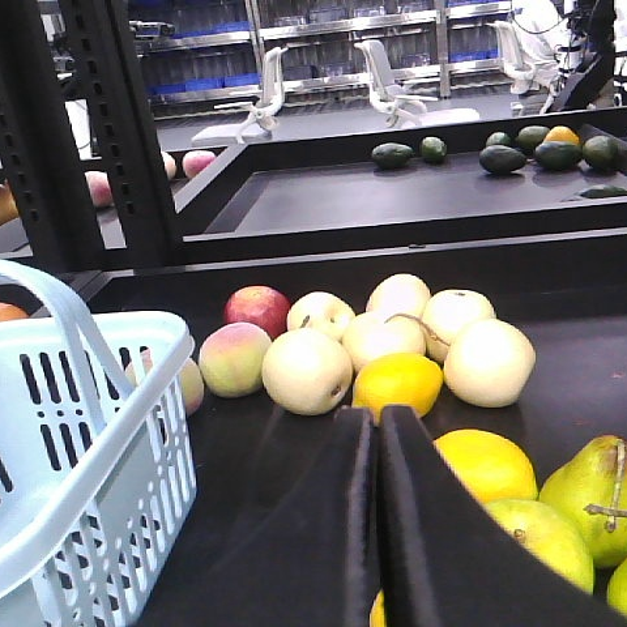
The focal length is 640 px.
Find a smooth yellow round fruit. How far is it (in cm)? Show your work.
Pixel: (397, 378)
Opposite edges: (353, 387), (440, 387)
Size in the image = 440 - 353 = 87 px
Real size: about 8.0 cm
Depth = focal length * real size / size in the image = 640 * 8.0 / 87 = 58.9 cm
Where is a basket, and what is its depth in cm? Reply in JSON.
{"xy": [76, 486], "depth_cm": 32.0}
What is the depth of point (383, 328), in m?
0.64
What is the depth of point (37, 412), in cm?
53.6
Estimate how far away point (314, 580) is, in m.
0.07
